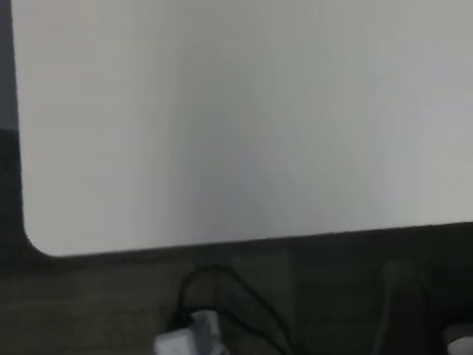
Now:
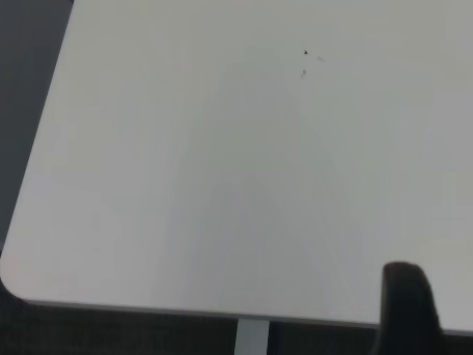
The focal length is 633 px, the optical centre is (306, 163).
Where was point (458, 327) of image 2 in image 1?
[447, 221]
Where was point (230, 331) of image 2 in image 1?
hidden
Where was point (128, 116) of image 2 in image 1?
[100, 63]
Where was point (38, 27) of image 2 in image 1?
out of view
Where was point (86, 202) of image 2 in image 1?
[87, 161]
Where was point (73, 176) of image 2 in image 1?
[66, 137]
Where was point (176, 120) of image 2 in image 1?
[149, 59]
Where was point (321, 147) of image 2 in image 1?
[299, 64]
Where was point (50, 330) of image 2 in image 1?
hidden
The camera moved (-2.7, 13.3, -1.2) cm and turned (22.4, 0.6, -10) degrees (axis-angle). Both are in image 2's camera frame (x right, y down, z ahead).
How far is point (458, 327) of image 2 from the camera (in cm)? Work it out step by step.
Same point in image 1: (447, 221)
Lens distortion: small
Corrected for the turn = (447, 221) rotated by (-22.4, -0.6, 10) degrees = (421, 521)
Shift in y = 521 − 327 = 194 px
Pixels from centre = 521 − 163 = 358 px
Depth = (focal length × move down − pixels from centre × move ahead) / shift = (633 × 13.3 − 358 × (-1.2)) / 194 = (8418.9 − (-429.6)) / 194 = 8848.5 / 194 = 45.6 cm
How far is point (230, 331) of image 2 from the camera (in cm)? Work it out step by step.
Same point in image 1: hidden, so can't triangulate
Depth by eye ≈ 124.4 cm
